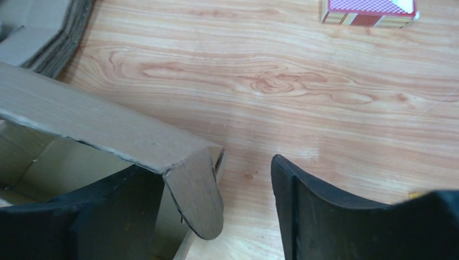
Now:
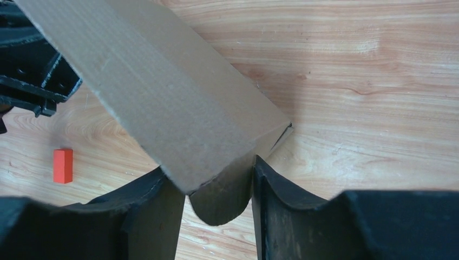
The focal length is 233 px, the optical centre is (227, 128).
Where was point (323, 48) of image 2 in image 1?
[270, 149]
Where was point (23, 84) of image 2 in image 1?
moved
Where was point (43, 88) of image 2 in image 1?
moved
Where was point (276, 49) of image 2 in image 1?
[224, 143]
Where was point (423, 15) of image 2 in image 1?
[352, 133]
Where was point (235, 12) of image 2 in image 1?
[185, 98]
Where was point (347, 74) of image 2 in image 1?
hidden
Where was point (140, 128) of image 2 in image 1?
moved
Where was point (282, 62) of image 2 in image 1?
[229, 158]
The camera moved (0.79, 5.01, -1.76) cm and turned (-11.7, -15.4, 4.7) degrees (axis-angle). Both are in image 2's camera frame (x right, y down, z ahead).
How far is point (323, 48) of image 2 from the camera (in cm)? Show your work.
In image 1: (270, 149)
Lens distortion: small
Corrected for the turn = (270, 149) rotated by (11.7, 15.4, -4.7) degrees = (340, 94)
Shift in y = 94 − 48 = 46 px
Pixels from centre = 94 − 128 = -34 px
Depth = (focal length × move down − pixels from centre × move ahead) ÷ shift = (233 × 5.01 − (-34) × (-1.76)) ÷ 46 = (1167.33 − 59.84) ÷ 46 = 1107.49 ÷ 46 = 24.1 cm
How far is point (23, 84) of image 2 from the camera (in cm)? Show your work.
In image 1: it moved, so can't triangulate
Depth ≈ 18.8 cm
